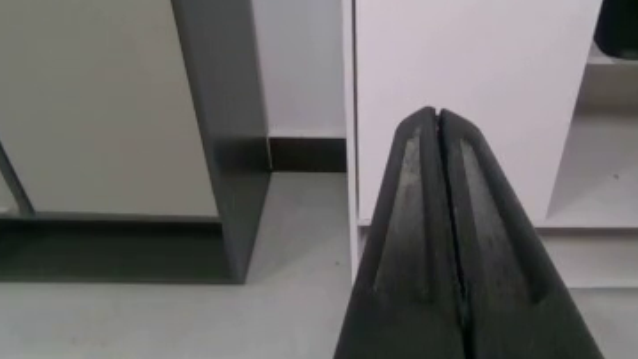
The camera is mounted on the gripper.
Operator: Out of the surface at [603, 327] and the surface at [111, 95], which one is the farther away? Tell me briefly.
Robot: The farther one is the surface at [603, 327].
